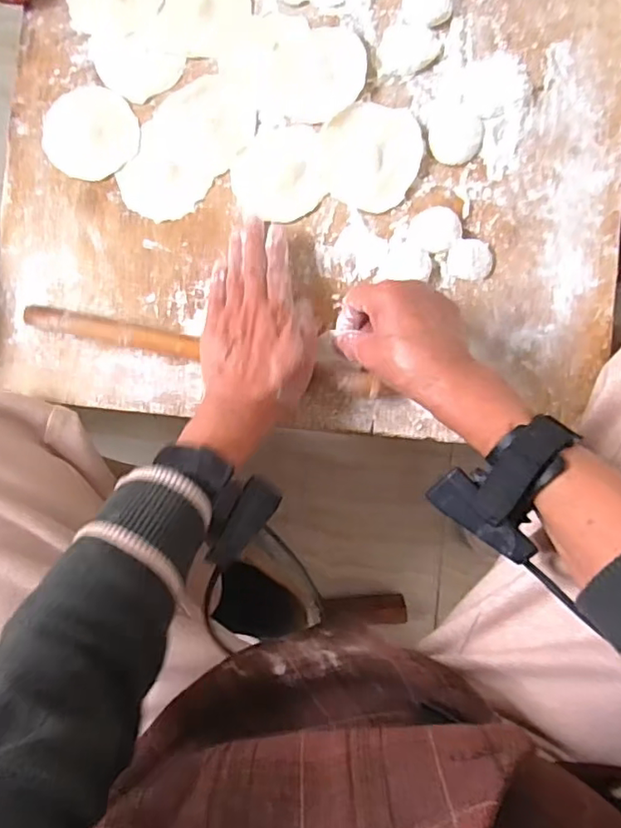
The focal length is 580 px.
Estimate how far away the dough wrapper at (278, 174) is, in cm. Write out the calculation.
Endpoints: (283, 126), (283, 224)
True size ≈ 8.3 cm
Size in the image = 224 - 126 = 98 px
Distance = focal length × true size / size in the image = 580 × 8.3 / 98 = 49.1 cm
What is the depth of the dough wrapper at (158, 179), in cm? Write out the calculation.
Endpoints: (141, 127), (211, 187)
True size ≈ 8.0 cm
Size in the image = √((211 - 141)² + (187 - 127)²) = 92 px
Distance = focal length × true size / size in the image = 580 × 8.0 / 92 = 50.4 cm
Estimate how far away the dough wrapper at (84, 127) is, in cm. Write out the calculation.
Endpoints: (41, 133), (140, 133)
True size ≈ 8.7 cm
Size in the image = 140 - 41 = 99 px
Distance = focal length × true size / size in the image = 580 × 8.7 / 99 = 51.0 cm
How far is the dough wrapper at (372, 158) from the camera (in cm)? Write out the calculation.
Endpoints: (372, 103), (372, 214)
True size ≈ 9.3 cm
Size in the image = 214 - 103 = 111 px
Distance = focal length × true size / size in the image = 580 × 9.3 / 111 = 48.6 cm
